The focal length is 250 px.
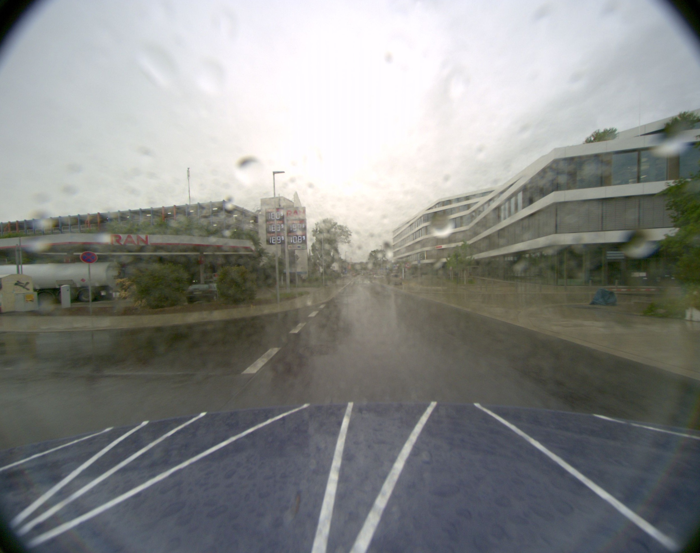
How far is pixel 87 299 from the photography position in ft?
66.6

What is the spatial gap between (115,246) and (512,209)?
156ft

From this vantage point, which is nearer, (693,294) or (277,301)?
(693,294)

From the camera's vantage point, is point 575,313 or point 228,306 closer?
point 575,313

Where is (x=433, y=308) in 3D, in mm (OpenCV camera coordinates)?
(3909, 1387, 11746)

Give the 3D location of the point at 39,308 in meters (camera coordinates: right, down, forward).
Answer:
(-17.58, 1.66, 13.85)

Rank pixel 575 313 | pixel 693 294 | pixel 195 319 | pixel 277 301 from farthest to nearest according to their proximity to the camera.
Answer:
pixel 277 301 → pixel 195 319 → pixel 575 313 → pixel 693 294

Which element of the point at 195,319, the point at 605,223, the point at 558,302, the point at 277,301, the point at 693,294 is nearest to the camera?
the point at 693,294

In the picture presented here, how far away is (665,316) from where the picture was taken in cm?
756

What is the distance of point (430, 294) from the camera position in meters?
19.5

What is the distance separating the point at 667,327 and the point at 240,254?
116 feet

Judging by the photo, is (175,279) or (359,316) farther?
(175,279)

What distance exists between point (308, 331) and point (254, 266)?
113 feet

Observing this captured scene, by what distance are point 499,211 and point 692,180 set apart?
3595 cm

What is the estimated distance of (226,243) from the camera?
2389 cm

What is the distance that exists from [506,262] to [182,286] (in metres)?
46.2

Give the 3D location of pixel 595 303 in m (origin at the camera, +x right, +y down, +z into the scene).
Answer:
(10.54, 1.05, 10.60)

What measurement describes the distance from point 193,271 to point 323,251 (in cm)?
2824

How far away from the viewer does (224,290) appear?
14013 mm

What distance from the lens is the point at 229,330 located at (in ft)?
45.6

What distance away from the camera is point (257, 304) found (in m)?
15.4

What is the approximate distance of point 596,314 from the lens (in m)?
8.95

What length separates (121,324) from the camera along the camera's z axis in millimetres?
10249
